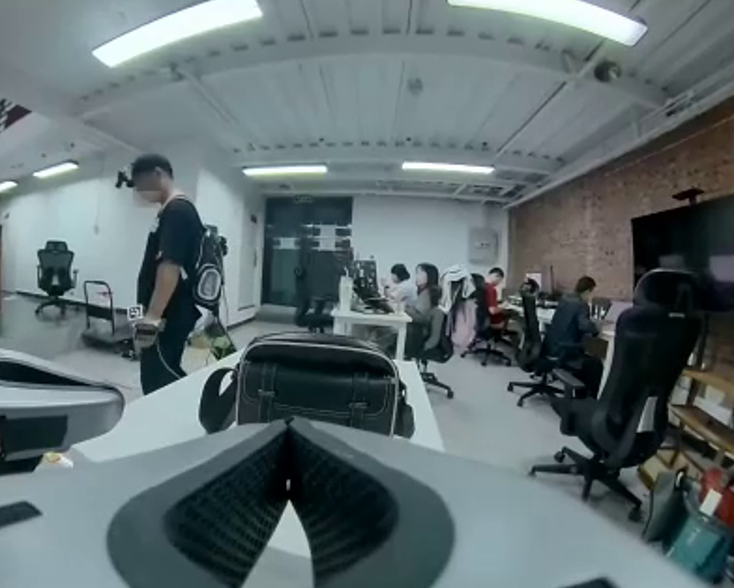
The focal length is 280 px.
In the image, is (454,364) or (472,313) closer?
(472,313)

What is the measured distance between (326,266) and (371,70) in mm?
3111

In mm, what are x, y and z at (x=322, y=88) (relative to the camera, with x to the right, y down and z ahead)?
(-337, -2007, 2366)

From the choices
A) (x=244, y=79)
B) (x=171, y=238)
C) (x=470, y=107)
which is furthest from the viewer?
(x=470, y=107)

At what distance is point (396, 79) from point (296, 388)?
282.8 centimetres

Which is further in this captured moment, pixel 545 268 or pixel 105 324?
pixel 545 268

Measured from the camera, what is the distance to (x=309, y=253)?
15.347ft

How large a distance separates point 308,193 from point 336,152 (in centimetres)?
113.4

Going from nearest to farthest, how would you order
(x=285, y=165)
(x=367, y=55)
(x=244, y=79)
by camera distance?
1. (x=367, y=55)
2. (x=244, y=79)
3. (x=285, y=165)

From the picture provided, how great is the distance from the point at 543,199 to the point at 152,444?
5.151 m

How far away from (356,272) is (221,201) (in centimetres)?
261.8

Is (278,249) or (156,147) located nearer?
(156,147)

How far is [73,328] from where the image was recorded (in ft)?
7.430

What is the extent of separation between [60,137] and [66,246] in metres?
1.567

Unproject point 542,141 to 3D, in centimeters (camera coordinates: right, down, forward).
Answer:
(230.0, -185.7, 320.4)

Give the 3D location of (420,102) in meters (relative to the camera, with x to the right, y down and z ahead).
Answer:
(0.633, -1.946, 2.620)

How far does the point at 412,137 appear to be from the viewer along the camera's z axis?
3429mm

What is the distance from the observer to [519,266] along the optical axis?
4.738 m

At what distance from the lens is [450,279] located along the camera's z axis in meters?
2.395

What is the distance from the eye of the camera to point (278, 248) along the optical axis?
4.680 m

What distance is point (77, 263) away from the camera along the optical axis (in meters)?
2.834

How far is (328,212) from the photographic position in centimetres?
469.7

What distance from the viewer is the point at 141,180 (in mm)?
992
